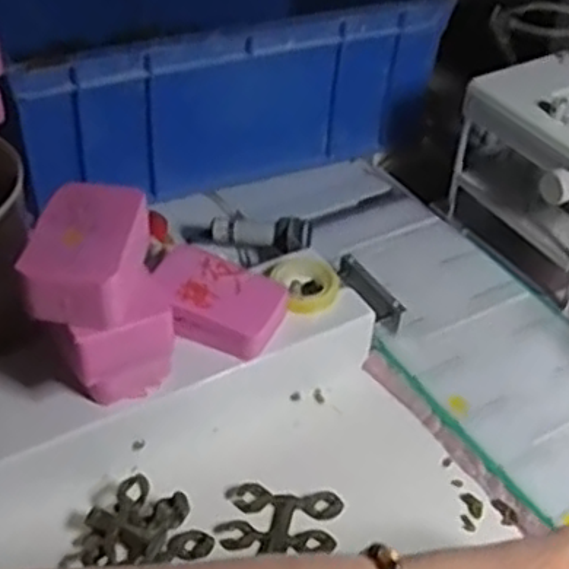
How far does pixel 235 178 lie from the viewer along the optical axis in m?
0.655

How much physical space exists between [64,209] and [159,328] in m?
0.073

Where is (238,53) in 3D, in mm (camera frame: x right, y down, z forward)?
(-31, -154, 578)

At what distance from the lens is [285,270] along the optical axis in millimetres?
506

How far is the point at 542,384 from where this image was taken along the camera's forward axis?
0.498 meters

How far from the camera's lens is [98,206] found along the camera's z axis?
0.410m

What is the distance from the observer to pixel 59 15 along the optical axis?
74.2cm

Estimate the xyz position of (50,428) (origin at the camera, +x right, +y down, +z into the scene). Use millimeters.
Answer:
(-119, 73, 425)

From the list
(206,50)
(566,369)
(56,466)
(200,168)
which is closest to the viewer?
(56,466)

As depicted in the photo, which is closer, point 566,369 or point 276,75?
point 566,369

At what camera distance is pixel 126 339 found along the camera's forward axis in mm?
397

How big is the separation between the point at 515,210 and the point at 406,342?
0.130 metres

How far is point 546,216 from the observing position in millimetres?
572

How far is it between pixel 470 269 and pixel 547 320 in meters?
0.065

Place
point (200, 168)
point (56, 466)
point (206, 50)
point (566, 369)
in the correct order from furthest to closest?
point (200, 168) > point (206, 50) > point (566, 369) > point (56, 466)

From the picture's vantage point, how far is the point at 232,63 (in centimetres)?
58.1

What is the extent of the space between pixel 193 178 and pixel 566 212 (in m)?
0.265

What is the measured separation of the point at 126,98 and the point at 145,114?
0.062ft

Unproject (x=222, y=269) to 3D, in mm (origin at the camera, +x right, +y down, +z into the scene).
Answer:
(-35, -8, 480)

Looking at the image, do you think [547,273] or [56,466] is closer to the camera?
[56,466]

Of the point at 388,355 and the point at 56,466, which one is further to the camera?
the point at 388,355

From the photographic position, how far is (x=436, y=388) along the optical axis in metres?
0.499

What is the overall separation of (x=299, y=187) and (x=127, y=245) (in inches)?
11.83
